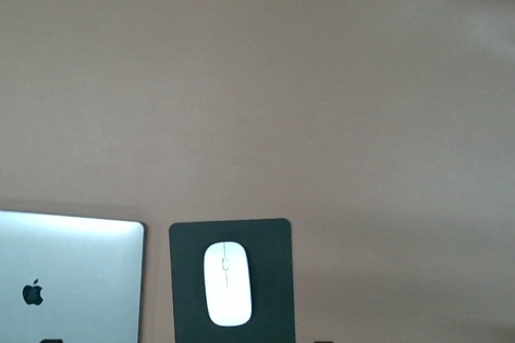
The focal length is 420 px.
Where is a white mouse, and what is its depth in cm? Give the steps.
Position in the image: (227, 274)
Edge pixels: (224, 241), (230, 326)
Size in pixels = √((230 − 224)² + (326 − 241)²) = 85 px
Physical size ≈ 11.3 cm
Depth = focal length × physical size / size in pixels = 420 × 11.3 / 85 = 55.8 cm
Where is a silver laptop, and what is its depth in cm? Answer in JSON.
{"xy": [21, 278], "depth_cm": 58.3}
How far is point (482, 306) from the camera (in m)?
0.553
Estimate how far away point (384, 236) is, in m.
0.558
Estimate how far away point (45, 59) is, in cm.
57.7
